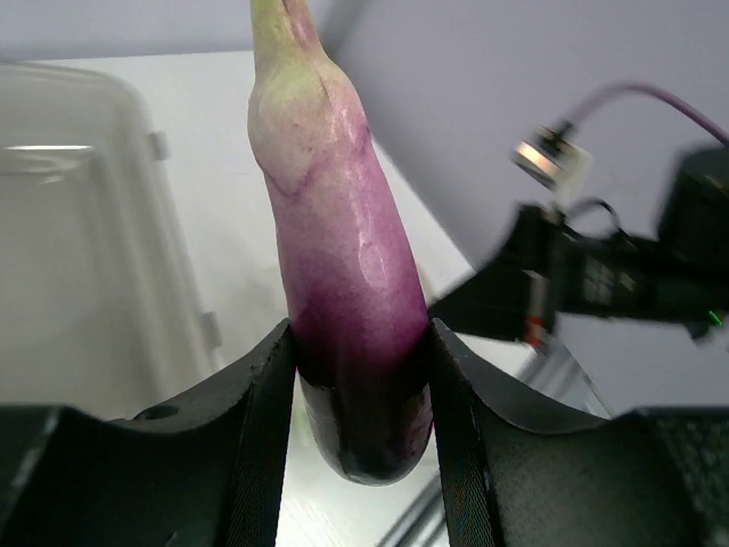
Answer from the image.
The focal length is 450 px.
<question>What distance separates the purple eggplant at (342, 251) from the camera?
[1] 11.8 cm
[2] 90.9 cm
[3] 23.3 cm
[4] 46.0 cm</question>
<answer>1</answer>
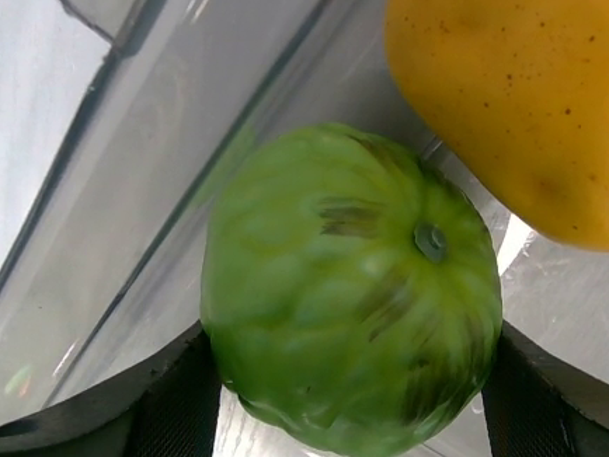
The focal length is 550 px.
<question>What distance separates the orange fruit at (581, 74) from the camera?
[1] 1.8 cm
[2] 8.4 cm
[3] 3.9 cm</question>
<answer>2</answer>
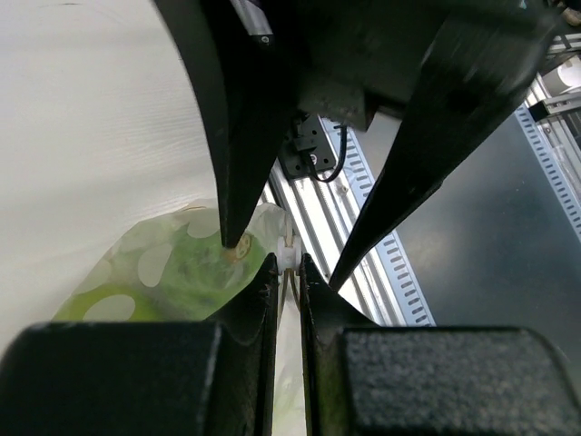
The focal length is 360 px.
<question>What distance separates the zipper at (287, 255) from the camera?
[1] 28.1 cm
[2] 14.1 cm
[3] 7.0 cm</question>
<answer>2</answer>
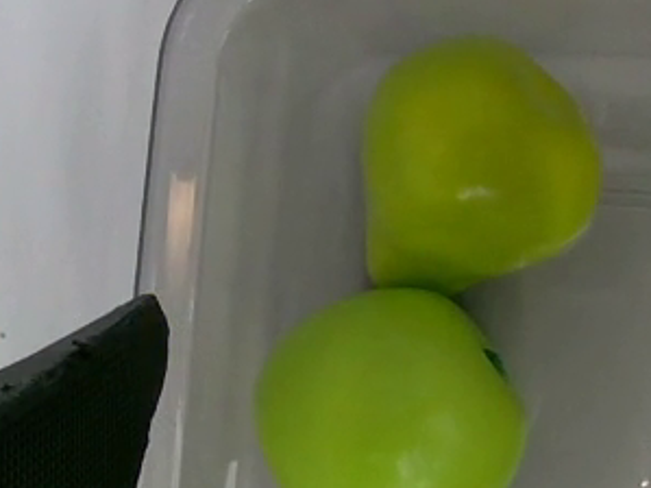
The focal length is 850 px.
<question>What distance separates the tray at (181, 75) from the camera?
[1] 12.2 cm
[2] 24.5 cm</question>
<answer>2</answer>
